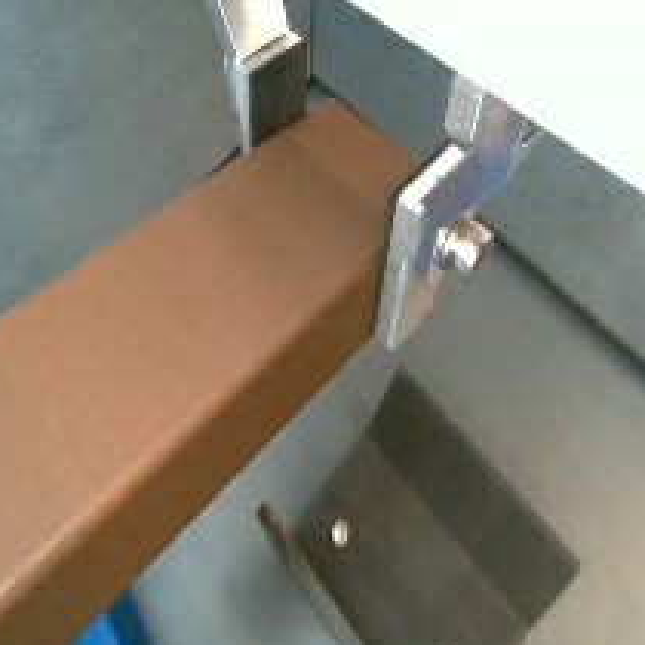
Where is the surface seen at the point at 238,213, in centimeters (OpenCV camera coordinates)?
(-2.3, -2.2, 12.9)

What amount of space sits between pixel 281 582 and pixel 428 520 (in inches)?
3.55

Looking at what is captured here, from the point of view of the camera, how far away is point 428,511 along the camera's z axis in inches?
11.06

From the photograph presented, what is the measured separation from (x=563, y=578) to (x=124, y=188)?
342mm

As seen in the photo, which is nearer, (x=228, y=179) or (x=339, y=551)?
(x=228, y=179)

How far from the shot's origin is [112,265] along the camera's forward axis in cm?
11.6

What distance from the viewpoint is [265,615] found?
270 millimetres

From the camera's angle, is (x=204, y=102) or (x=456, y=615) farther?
(x=204, y=102)

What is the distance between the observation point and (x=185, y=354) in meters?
0.104

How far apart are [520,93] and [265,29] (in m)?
0.087

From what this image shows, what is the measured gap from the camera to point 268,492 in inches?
11.70

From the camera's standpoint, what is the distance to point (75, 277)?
11.4 centimetres

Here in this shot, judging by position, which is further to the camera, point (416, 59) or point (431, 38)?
point (416, 59)

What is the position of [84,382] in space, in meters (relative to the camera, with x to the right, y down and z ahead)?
(-0.050, 0.009, 0.099)

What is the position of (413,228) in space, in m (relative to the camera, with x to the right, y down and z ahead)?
(0.020, -0.016, 0.109)

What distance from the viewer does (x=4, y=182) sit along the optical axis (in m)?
0.321

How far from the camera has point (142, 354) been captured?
103 millimetres

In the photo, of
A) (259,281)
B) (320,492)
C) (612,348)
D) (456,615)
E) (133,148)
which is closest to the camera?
(259,281)

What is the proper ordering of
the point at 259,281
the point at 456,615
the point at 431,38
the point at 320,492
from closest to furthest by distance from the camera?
the point at 431,38 → the point at 259,281 → the point at 456,615 → the point at 320,492

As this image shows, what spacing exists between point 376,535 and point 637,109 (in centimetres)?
24.2

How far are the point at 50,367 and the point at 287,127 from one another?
0.087 metres

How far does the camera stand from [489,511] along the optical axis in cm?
26.0

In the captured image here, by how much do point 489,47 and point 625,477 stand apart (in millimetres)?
284
